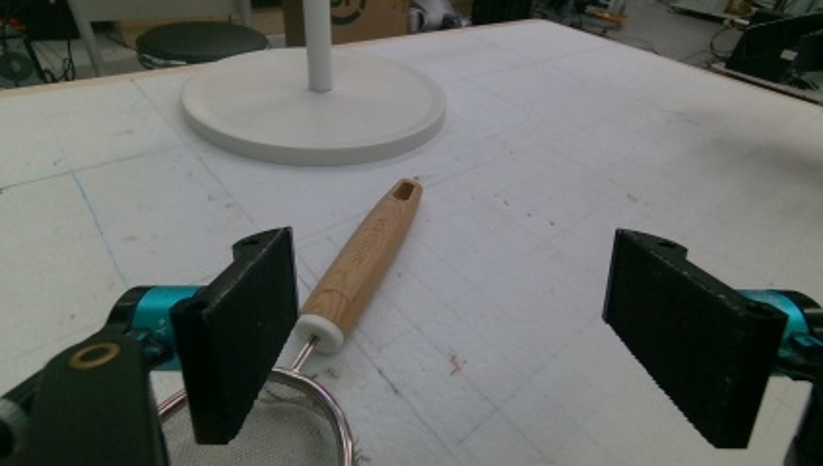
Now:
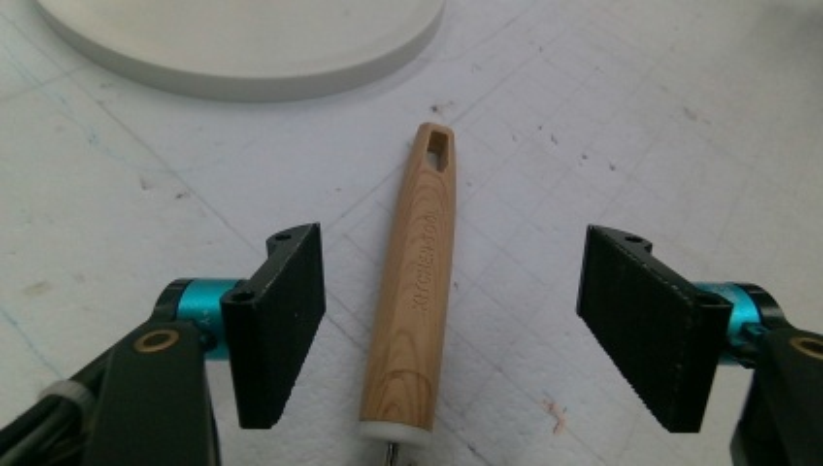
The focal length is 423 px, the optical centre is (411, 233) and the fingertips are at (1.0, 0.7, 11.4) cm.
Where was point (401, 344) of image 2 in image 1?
[336, 277]
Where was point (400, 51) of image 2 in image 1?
[396, 142]
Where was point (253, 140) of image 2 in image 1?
[285, 183]
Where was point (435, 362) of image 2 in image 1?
[361, 300]
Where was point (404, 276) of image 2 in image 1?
[352, 246]
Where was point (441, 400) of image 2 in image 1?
[365, 337]
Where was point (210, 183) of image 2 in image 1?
[249, 201]
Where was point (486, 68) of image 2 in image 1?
[463, 160]
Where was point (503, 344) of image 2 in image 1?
[425, 314]
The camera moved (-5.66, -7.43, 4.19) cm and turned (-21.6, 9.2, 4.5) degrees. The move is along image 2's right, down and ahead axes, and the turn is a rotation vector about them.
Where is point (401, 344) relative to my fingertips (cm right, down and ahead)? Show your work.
In image 1: (336, 277)
Lens distortion: small
Corrected for the turn = (336, 277) rotated by (21.6, -9.2, -4.5) degrees = (256, 122)
Shift in y = 122 - 344 = -222 px
Pixels from centre = 122 - 233 = -111 px
Depth = (focal length × move down - pixels from centre × move ahead) / shift = (423 × (-7.43) - (-111) × 4.19) / (-222) = (-3142.89 - (-465.09)) / (-222) = -2677.8 / (-222) = 12.1 cm
Right of the camera = (x - centre x) × depth / focal length = (401 - 411) × 12.1 / 423 = -0.3 cm
Down from the camera = (y - centre y) × depth / focal length = (344 - 233) × 12.1 / 423 = 3.2 cm
Offset = (right, down, depth) - fingertips = (-0.3, 3.2, 12.1) - (1.0, 0.7, 11.4) = (-1.3, 2.5, 0.7) cm
Between the fingers? no
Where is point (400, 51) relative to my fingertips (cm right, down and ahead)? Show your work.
In image 1: (396, 142)
Lens distortion: small
Corrected for the turn = (396, 142) rotated by (21.6, -9.2, -4.5) degrees = (301, -49)
Shift in y = -49 - 51 = -100 px
Pixels from centre = -49 - 233 = -282 px
Depth = (focal length × move down - pixels from centre × move ahead) / shift = (423 × (-7.43) - (-282) × 4.19) / (-100) = (-3142.89 - (-1181.58)) / (-100) = -1961.31 / (-100) = 19.6 cm
Right of the camera = (x - centre x) × depth / focal length = (400 - 411) × 19.6 / 423 = -0.5 cm
Down from the camera = (y - centre y) × depth / focal length = (51 - 233) × 19.6 / 423 = -8.4 cm
Offset = (right, down, depth) - fingertips = (-0.5, -8.4, 19.6) - (1.0, 0.7, 11.4) = (-1.5, -9.1, 8.2) cm
Between the fingers? no
